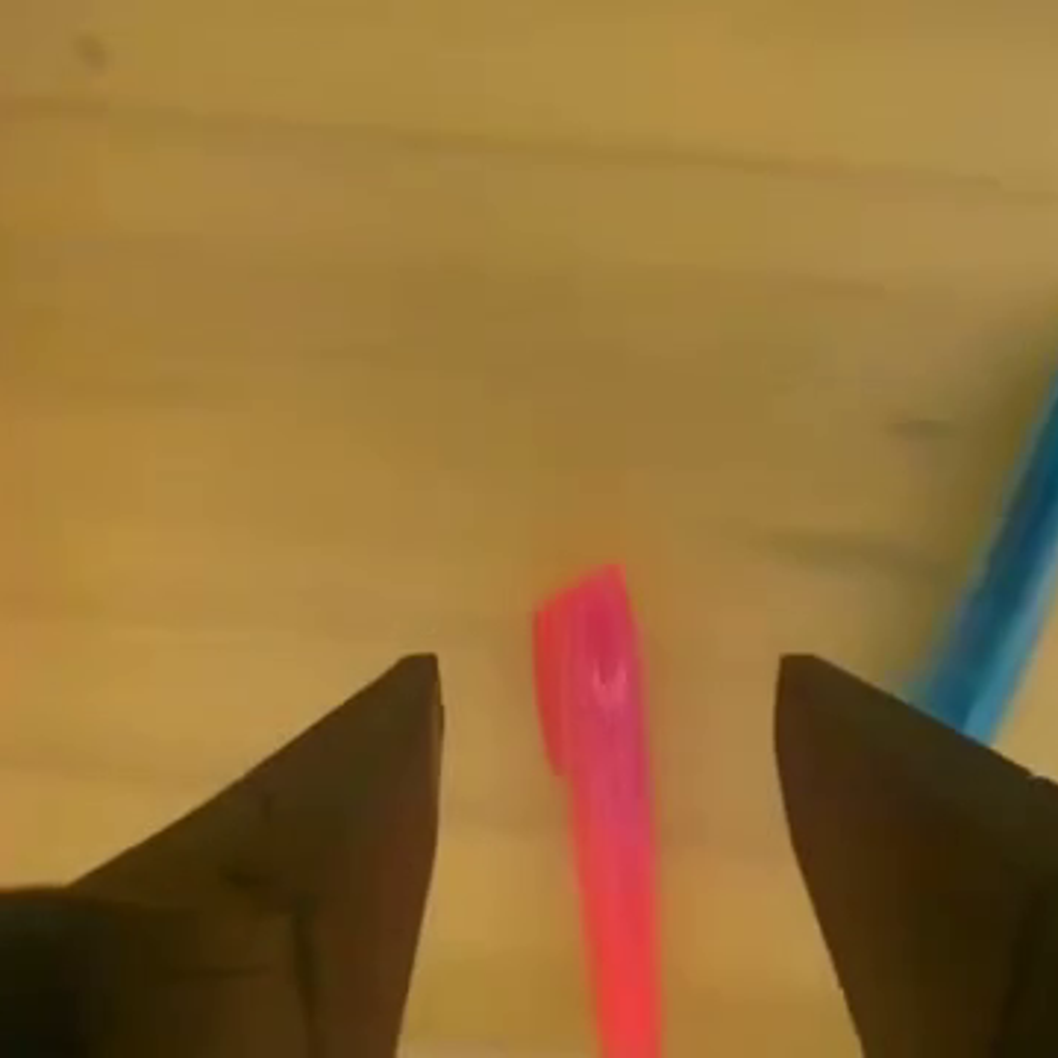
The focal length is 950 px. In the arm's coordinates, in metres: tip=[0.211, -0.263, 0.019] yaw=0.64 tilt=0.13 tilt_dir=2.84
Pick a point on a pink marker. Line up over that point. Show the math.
Pink marker: at (601, 794)
Spot straight below the gripper: (609, 613)
Error right in the picture: about 0.000 m
Error up in the picture: about -0.029 m
Picture right, in the arm's axes = (cos(yaw), sin(yaw)) = (cos(0.64), sin(0.64)) = (0.802, 0.597)
Picture up, in the arm's axes = (-sin(yaw), cos(yaw)) = (-0.597, 0.802)
Move = error right * picture right + error up * picture up = 0.000 * (0.802, 0.597) + (-0.029) * (-0.597, 0.802) = (0.017, -0.023) m
New position = tip + move = (0.211, -0.263) + (0.017, -0.023) = (0.228, -0.286) m
Length of the move = sqrt(0.017^2 + (-0.023)^2) = 0.029 m
Lined up already (within 0.02 m)? 0.029 >= 0.02, so no
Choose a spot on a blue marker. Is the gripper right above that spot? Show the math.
Blue marker: at (1033, 536)
Spot straight below the gripper: (609, 613)
Error right in the picture: about 0.057 m
Error up in the picture: about 0.014 m
Picture right, in the arm's axes = (cos(yaw), sin(yaw)) = (cos(0.64), sin(0.64)) = (0.802, 0.597)
Picture up, in the arm's axes = (-sin(yaw), cos(yaw)) = (-0.597, 0.802)
Move = error right * picture right + error up * picture up = 0.057 * (0.802, 0.597) + 0.014 * (-0.597, 0.802) = (0.037, 0.045) m
New position = tip + move = (0.211, -0.263) + (0.037, 0.045) = (0.248, -0.218) m
Length of the move = sqrt(0.037^2 + 0.045^2) = 0.058 m
Lined up (within 0.02 m)? 0.058 >= 0.02, so no
